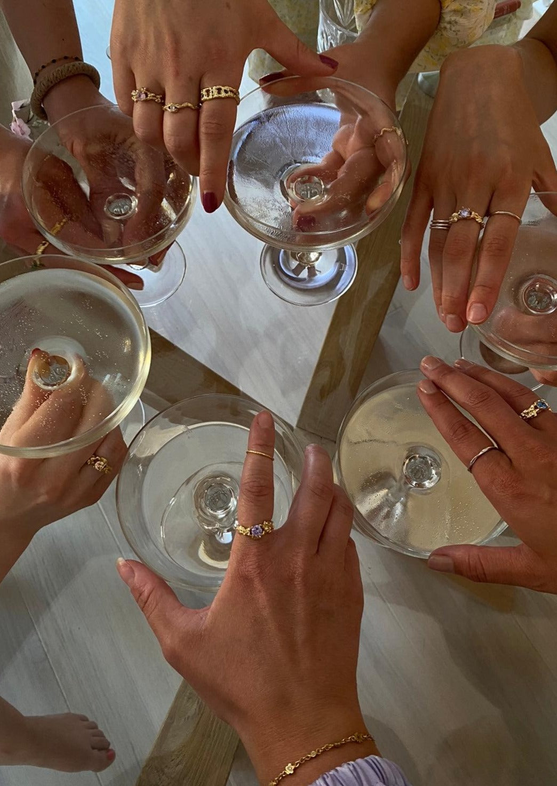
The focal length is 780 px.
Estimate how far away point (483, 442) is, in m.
0.430
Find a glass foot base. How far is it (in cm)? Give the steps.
Location: (309, 274)
Endpoints: (262, 274), (356, 272)
Apparent size = sqrt((356 - 262)**2 + (274 - 272)**2) = 94 px
True size ~ 7.0 cm
Distance from the camera = focal length * true size / apparent size = 780 * 7.0 / 94 = 58.1 cm
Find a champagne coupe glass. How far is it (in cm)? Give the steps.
Location: (312, 180)
Endpoints: (300, 304), (324, 78)
Apparent size = sqrt((324 - 300)**2 + (304 - 78)**2) = 227 px
True size ~ 14.0 cm
Distance from the camera = focal length * true size / apparent size = 780 * 14.0 / 227 = 48.1 cm
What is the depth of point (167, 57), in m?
0.424
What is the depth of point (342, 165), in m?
0.479
